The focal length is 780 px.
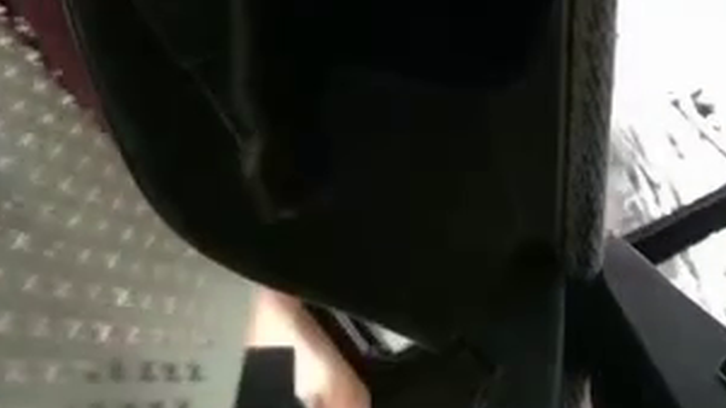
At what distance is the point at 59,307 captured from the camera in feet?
0.690

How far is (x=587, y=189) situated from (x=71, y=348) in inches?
6.07

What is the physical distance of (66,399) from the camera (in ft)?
0.644

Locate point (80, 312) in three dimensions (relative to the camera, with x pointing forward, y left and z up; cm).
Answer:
(21.7, 7.1, -2.7)

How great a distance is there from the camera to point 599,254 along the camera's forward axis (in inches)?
3.62

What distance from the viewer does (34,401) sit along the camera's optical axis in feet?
0.616

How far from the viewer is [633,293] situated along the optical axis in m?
0.082

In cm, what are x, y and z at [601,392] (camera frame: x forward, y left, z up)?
(8.1, -2.5, -2.0)

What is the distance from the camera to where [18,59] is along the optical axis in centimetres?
24.3

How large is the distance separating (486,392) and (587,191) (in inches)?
1.47

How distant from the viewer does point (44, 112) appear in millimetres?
244

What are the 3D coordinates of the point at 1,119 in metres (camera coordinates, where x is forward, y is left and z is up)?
(0.224, 0.095, 0.023)

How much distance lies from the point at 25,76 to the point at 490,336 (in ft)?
0.678

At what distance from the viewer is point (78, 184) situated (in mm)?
242

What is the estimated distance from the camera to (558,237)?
94 millimetres
